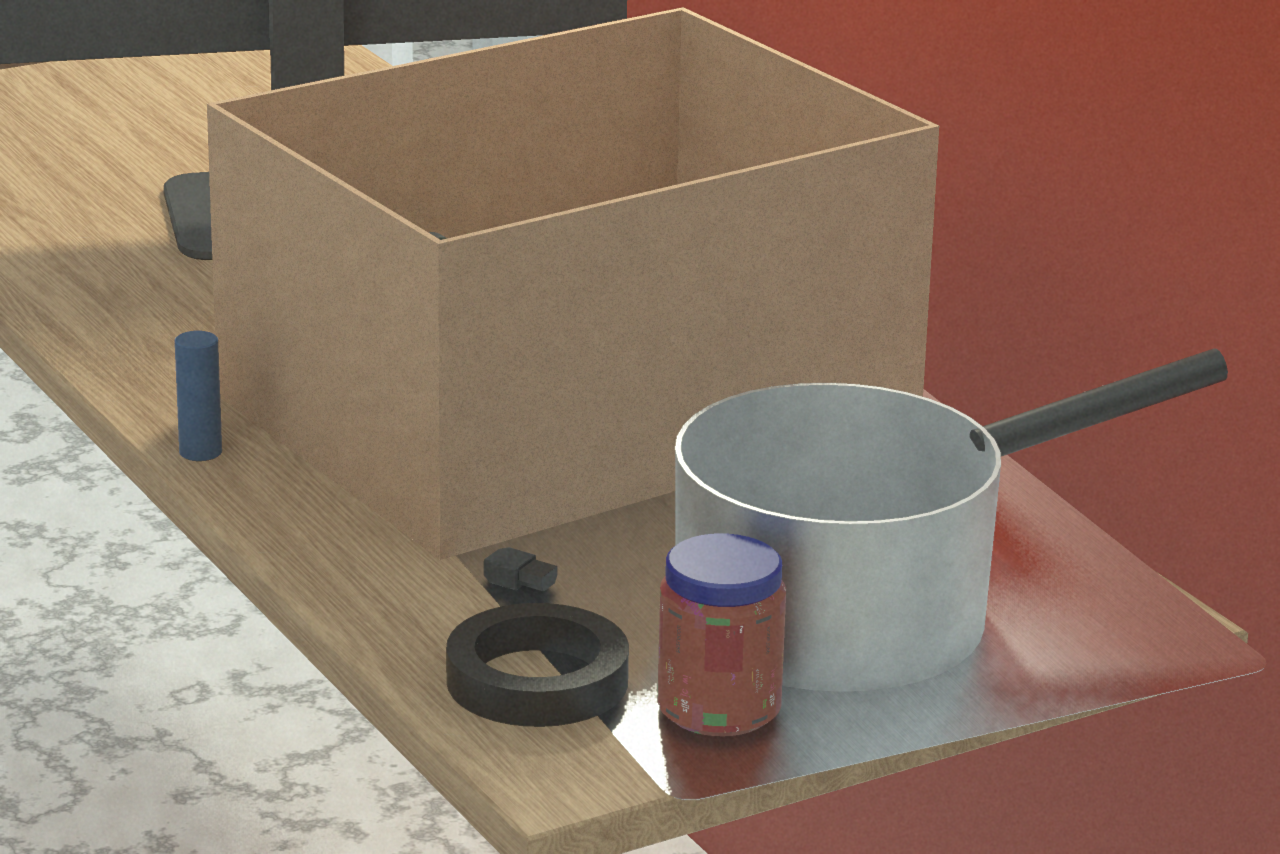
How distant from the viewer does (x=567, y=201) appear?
2.53 m

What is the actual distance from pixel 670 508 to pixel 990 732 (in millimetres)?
344

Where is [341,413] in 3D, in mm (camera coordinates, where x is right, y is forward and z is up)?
(-199, 2266, 9)

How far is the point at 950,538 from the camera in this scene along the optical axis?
203.2 centimetres

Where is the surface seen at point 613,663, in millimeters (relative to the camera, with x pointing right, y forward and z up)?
(-16, 2029, -141)

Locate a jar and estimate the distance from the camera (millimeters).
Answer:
[721, 635], 1966 millimeters

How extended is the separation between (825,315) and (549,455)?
230 mm

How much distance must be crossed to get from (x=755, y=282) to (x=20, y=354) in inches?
23.28

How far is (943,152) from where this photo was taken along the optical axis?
2.76 metres

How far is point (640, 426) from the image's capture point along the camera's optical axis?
2.26 m

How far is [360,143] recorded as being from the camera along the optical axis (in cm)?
240.6

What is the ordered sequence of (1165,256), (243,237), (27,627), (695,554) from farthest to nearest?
(27,627) > (1165,256) > (243,237) > (695,554)

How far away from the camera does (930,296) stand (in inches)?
110.91

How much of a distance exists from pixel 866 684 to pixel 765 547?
117 mm

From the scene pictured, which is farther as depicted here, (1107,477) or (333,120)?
(1107,477)

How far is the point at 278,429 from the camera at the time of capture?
7.710 ft

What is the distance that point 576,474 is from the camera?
2.24 m

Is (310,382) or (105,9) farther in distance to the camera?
(105,9)
